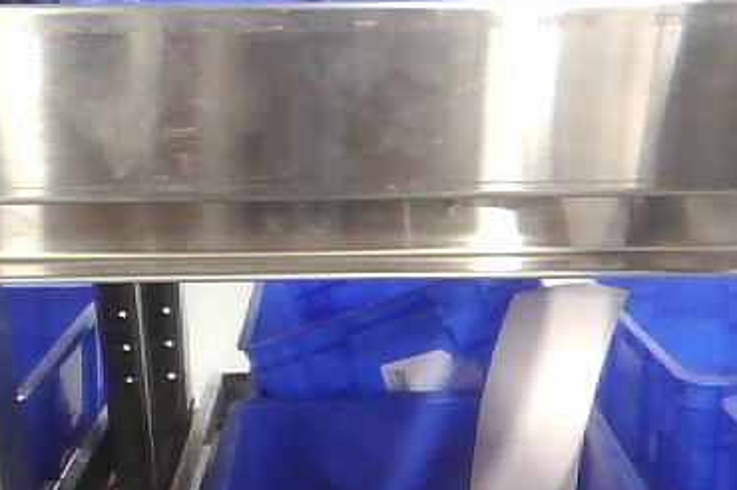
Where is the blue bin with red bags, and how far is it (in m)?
(257, 487), 0.983 m
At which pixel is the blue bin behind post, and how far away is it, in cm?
(50, 397), 111.1 cm
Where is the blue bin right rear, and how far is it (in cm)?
(676, 347), 142.9 cm
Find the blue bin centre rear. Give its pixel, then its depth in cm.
(323, 335), 100.1 cm
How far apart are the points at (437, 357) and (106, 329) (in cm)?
49.1
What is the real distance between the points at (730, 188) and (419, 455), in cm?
65.1
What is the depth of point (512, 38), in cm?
34.1
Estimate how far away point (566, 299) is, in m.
0.955
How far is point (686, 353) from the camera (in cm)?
143.5
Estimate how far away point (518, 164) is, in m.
0.350
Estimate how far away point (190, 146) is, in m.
0.350
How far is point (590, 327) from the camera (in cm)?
92.5
